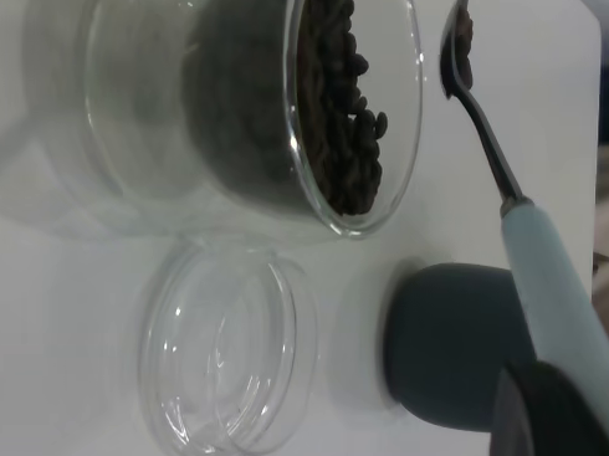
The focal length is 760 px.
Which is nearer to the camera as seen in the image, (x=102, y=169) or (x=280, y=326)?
(x=102, y=169)

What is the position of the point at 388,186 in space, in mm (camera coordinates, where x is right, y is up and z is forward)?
(28, 14, 252)

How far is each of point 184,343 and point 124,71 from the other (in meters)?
0.10

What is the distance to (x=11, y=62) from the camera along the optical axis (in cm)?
21.2

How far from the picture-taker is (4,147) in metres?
0.21

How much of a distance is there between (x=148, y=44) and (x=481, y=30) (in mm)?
364

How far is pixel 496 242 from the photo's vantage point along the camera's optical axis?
60.7 cm

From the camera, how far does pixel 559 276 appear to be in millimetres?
125

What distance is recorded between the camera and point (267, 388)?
0.33 metres

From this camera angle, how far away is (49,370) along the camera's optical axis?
8.94 inches

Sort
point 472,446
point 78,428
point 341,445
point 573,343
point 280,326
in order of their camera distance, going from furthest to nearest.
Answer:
point 472,446 > point 341,445 > point 280,326 > point 78,428 > point 573,343

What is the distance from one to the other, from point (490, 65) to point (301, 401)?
336 mm

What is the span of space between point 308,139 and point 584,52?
0.75 m

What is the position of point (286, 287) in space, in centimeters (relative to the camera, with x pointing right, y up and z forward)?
(-0.8, -2.7, 34.0)

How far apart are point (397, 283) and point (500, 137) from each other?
223 millimetres

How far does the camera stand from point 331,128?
0.21 m

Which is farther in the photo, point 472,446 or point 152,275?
point 472,446

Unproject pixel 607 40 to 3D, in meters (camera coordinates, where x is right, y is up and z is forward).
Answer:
(0.396, 0.246, 1.022)

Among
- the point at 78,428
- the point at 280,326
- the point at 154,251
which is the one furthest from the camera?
the point at 280,326

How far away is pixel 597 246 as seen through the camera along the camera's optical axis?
1141mm

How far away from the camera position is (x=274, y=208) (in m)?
0.21

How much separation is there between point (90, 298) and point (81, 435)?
0.04 meters
